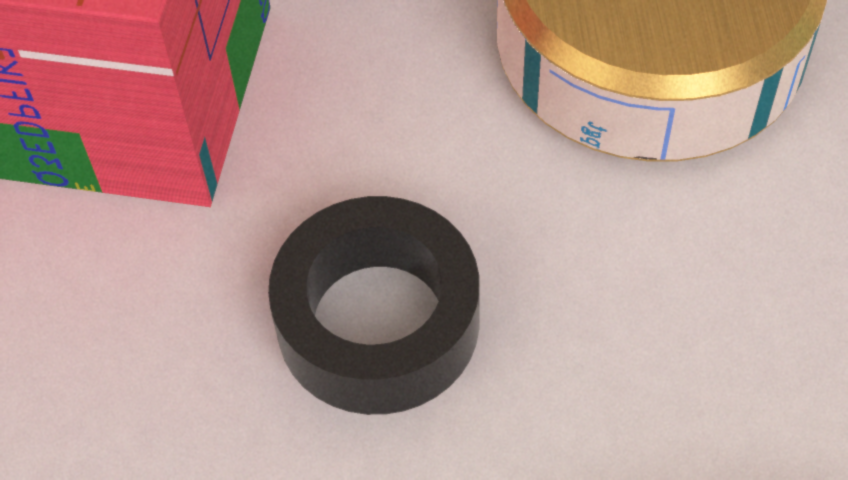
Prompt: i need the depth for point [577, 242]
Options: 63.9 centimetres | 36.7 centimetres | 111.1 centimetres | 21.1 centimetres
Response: 36.7 centimetres

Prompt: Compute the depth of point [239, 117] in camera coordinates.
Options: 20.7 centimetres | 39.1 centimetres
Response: 39.1 centimetres

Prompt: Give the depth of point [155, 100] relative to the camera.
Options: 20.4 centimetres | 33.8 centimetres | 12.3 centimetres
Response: 33.8 centimetres

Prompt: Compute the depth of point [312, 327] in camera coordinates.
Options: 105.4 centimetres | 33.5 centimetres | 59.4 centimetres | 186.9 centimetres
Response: 33.5 centimetres

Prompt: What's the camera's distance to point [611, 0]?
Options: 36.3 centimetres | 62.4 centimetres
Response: 36.3 centimetres

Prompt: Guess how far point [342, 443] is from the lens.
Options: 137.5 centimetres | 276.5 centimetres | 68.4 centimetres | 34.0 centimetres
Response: 34.0 centimetres

